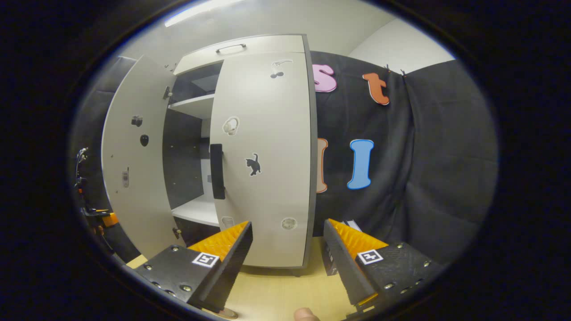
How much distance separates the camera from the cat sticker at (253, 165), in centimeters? 34.7 centimetres.
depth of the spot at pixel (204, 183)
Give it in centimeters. 65.7 centimetres.
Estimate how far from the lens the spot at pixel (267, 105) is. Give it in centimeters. 33.8 centimetres.
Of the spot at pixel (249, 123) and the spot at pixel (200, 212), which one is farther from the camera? The spot at pixel (200, 212).
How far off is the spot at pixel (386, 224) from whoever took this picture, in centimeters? 73.7 centimetres.
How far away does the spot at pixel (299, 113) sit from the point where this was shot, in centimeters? 33.6 centimetres.
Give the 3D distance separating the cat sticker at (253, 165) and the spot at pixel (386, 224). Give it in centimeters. 99.1 centimetres.
